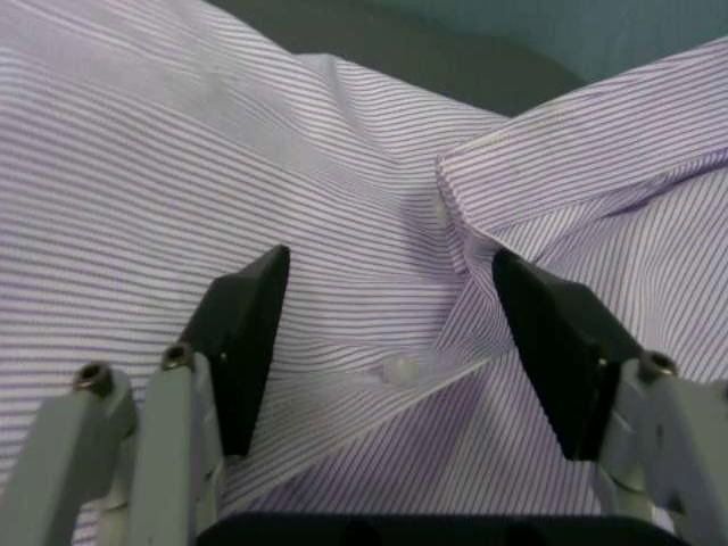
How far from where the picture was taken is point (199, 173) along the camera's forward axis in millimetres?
164

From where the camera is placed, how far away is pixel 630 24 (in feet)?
1.52

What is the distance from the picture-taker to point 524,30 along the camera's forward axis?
1.525 feet

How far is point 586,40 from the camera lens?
49.6 centimetres

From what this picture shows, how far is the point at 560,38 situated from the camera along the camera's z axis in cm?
48.5

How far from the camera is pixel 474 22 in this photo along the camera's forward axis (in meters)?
0.44

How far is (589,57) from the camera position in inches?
19.95
